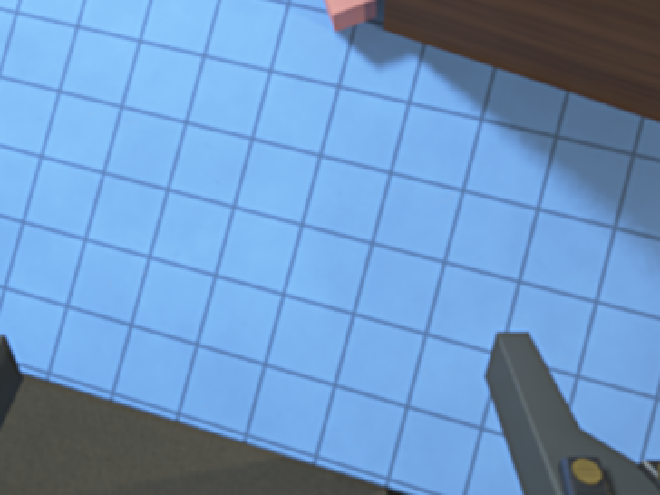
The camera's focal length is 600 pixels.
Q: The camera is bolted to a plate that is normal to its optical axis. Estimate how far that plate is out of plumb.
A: 86 deg.
